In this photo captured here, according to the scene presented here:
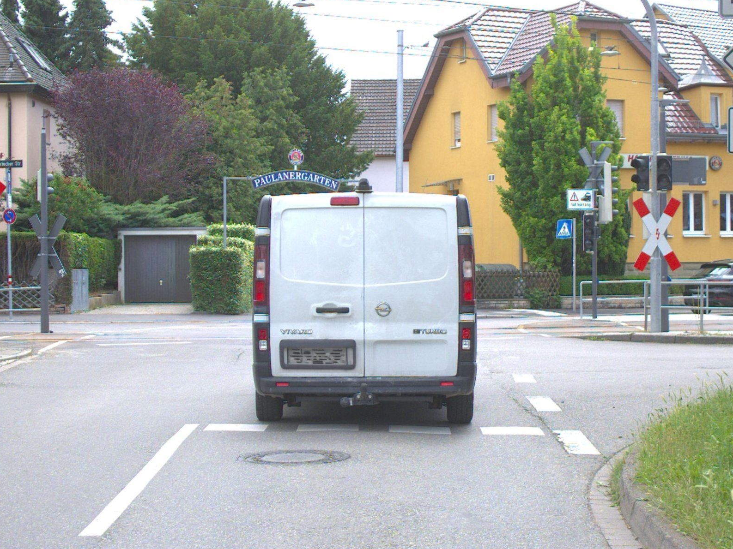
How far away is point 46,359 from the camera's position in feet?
71.2

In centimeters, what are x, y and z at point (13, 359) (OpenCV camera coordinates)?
(-472, 113, 2114)

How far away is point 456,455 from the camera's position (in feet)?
38.0

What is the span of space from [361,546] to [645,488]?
6.57ft

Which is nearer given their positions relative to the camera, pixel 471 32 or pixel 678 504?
pixel 678 504

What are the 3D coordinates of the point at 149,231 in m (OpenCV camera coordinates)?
(-7.02, -1.37, 51.13)

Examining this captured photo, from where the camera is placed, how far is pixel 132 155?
5258cm

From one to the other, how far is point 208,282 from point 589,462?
1385 inches

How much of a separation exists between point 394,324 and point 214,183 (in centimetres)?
4719

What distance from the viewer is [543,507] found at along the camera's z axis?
9.41m

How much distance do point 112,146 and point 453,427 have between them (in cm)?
4334

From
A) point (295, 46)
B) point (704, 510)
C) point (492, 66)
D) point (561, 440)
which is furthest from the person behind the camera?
point (295, 46)

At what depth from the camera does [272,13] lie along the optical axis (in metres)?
65.7

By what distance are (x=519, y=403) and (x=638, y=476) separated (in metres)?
5.67

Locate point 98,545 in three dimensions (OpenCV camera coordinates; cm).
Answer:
(-136, 136, 799)

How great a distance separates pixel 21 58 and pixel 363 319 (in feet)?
151

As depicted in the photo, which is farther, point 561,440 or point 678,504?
point 561,440

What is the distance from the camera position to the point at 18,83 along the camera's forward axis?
2154 inches

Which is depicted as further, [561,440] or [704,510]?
[561,440]

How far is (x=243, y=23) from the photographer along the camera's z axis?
6439 centimetres

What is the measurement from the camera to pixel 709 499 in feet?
24.6

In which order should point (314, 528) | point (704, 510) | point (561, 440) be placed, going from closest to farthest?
1. point (704, 510)
2. point (314, 528)
3. point (561, 440)

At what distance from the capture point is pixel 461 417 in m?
13.0
